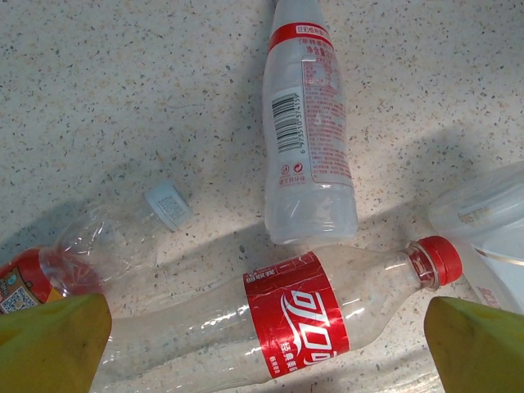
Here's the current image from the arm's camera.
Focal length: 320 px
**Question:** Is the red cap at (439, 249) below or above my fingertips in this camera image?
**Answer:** above

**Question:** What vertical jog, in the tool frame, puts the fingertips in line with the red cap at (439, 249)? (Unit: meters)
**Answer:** down 0.04 meters

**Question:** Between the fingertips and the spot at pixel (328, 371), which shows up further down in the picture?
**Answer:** the spot at pixel (328, 371)

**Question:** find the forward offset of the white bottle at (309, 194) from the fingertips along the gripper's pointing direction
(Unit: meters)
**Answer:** 0.09 meters

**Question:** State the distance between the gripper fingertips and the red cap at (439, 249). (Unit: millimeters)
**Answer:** 141 millimeters

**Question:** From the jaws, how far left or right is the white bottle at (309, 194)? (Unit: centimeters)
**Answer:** right 2 centimeters

